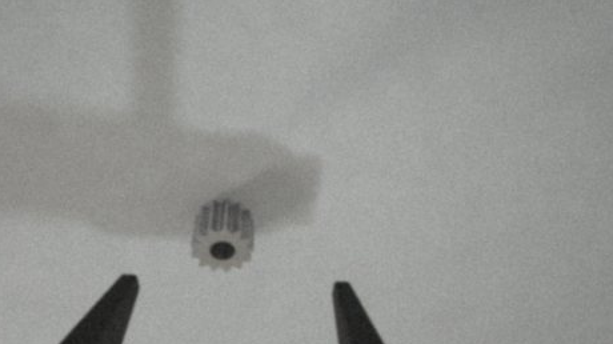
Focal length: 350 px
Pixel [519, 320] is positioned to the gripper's right.
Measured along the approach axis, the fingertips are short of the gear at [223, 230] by 3.0 cm.
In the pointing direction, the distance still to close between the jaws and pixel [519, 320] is 7.0 cm.
